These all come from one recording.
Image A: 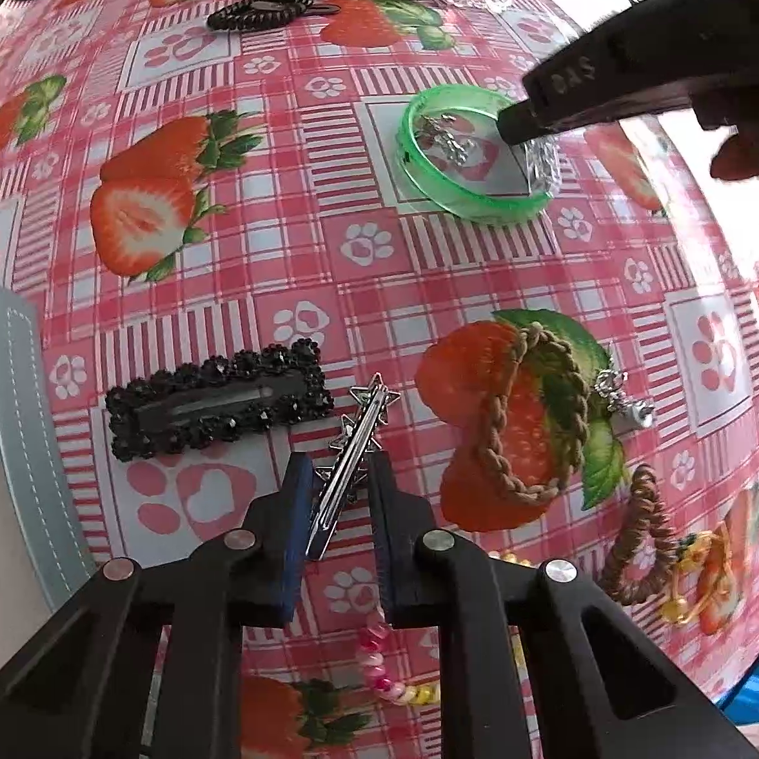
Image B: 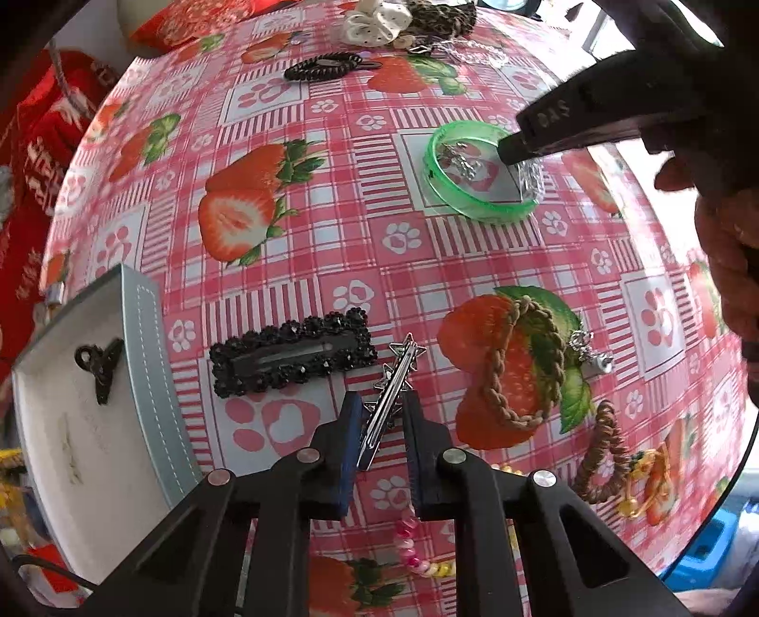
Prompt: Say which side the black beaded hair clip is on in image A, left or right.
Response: left

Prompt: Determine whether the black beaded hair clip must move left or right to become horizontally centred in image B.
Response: right

